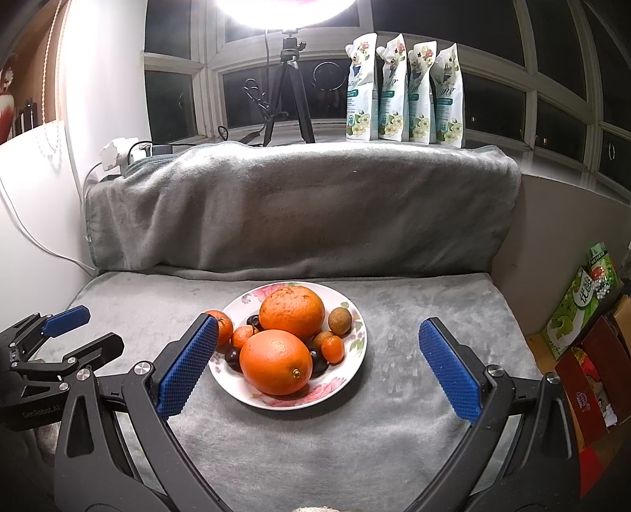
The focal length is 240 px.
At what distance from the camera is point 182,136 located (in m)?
0.86

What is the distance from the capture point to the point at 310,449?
0.533 ft

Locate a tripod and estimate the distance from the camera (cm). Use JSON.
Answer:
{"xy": [299, 96], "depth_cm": 33.5}

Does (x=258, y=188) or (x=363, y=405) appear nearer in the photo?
(x=363, y=405)

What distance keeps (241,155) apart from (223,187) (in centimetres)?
5.2

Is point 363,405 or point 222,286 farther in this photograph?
point 222,286

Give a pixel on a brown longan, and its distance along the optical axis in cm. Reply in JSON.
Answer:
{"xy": [338, 320], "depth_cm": 25.5}

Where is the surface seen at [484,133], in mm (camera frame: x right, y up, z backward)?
(803, 553, -867)

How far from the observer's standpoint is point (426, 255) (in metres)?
0.35

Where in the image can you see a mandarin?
(220,325)

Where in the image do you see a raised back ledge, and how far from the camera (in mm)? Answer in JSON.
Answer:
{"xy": [300, 213], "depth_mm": 328}

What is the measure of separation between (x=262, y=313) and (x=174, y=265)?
0.27m

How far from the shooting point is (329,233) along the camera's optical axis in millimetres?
346

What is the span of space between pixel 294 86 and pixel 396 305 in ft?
1.22

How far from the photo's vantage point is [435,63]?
349 mm

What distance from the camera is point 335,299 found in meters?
0.30

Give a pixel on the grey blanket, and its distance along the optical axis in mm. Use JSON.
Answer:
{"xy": [394, 433], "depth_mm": 167}

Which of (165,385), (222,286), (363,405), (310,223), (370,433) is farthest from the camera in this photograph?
(222,286)

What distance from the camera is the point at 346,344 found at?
0.823 feet

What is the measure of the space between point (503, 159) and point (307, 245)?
33.9 cm

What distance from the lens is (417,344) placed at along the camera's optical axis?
257 mm

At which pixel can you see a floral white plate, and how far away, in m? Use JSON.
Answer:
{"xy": [346, 377], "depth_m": 0.205}

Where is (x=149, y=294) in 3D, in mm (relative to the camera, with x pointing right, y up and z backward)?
(-300, -83, -354)
